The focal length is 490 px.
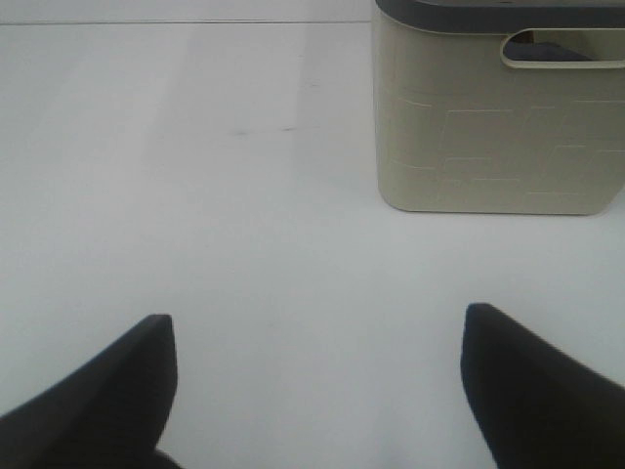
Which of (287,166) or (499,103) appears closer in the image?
(499,103)

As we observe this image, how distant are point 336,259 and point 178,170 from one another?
19.7 cm

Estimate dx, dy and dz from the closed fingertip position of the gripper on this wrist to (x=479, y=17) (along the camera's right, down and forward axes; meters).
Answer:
(0.102, -0.154, 0.182)

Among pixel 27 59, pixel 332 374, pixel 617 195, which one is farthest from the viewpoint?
pixel 27 59

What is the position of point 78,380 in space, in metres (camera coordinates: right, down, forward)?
(-0.041, 0.029, 0.087)

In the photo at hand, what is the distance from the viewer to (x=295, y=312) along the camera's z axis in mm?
401

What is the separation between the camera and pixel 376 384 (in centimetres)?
36.2

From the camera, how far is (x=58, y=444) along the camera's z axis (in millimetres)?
68

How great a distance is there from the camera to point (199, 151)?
0.524 meters

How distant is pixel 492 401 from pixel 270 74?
21.81 inches

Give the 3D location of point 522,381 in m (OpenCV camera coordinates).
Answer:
(0.039, 0.030, 0.091)

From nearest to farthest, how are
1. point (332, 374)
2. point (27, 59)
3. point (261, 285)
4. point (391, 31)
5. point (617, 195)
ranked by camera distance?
point (391, 31), point (332, 374), point (261, 285), point (617, 195), point (27, 59)

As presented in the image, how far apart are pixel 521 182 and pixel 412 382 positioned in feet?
0.635

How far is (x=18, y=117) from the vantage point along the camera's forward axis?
0.571 meters

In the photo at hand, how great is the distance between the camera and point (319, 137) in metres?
0.532

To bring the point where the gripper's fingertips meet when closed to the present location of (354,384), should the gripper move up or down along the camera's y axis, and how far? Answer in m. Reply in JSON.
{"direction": "down", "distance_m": 0.092}

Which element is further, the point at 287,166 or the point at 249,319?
the point at 287,166

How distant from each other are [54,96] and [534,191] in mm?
545

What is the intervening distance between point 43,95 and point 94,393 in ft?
2.019

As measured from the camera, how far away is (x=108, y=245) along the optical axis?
45.0 centimetres

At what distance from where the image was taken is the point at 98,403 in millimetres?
81

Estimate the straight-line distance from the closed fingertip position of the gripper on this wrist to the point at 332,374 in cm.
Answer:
26.2

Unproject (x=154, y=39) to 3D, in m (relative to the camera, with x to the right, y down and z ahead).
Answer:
(-0.213, -0.241, 0.665)

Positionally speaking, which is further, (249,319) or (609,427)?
(249,319)

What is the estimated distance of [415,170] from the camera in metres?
0.418

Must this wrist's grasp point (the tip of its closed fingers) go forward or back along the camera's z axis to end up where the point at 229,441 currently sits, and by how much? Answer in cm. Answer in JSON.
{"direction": "forward", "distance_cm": 22.1}

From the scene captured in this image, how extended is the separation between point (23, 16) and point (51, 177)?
0.362 meters
